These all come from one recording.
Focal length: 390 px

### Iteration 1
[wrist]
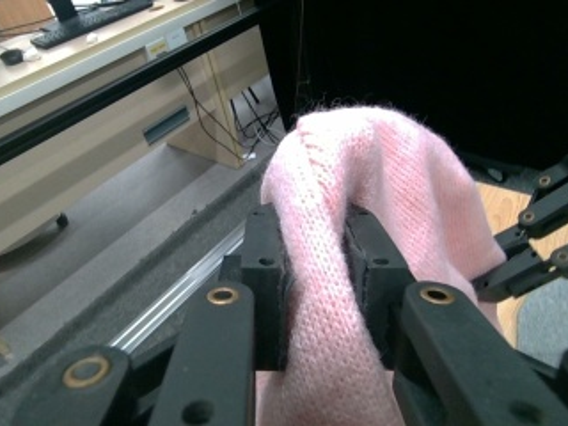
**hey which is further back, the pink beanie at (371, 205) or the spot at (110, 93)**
spot at (110, 93)

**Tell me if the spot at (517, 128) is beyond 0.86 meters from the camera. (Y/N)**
Y.

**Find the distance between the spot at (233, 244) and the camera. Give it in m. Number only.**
1.44

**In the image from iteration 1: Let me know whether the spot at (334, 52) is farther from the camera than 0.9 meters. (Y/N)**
Y.

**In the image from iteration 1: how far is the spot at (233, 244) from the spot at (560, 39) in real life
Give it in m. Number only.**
1.17


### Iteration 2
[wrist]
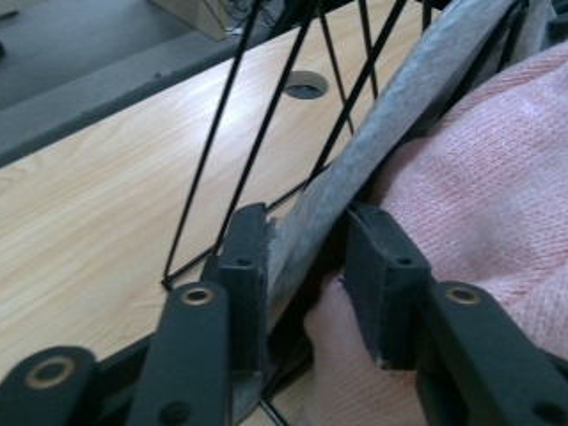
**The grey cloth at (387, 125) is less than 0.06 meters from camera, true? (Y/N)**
N.

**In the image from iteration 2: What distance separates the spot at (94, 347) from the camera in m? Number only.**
0.22

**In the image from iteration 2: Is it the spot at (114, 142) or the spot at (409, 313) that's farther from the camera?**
spot at (114, 142)

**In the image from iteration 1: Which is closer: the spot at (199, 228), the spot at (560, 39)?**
spot at (560, 39)

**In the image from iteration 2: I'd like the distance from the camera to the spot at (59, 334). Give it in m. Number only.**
0.22

